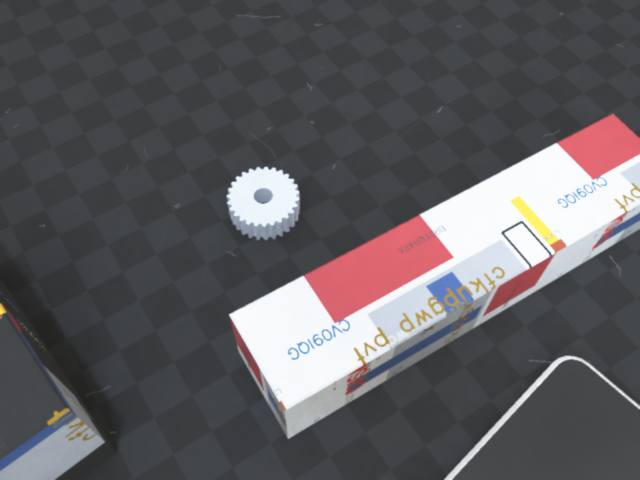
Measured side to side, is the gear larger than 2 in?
No.
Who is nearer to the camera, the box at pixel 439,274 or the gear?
The box.
